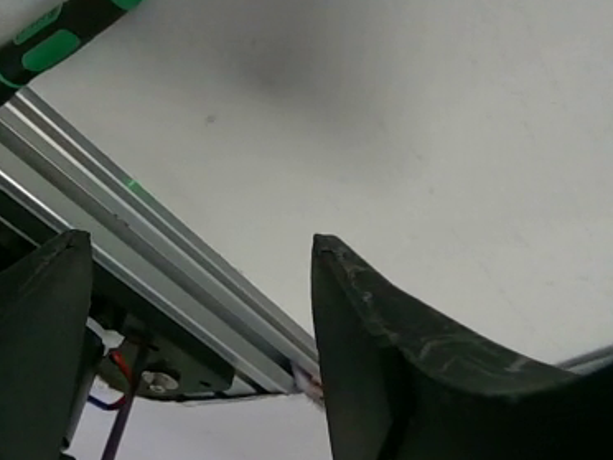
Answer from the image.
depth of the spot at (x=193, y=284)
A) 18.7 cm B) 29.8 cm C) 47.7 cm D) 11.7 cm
B) 29.8 cm
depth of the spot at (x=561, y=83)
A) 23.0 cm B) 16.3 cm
B) 16.3 cm
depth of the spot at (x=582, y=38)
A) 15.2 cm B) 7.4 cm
A) 15.2 cm
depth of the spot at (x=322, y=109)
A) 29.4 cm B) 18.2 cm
B) 18.2 cm
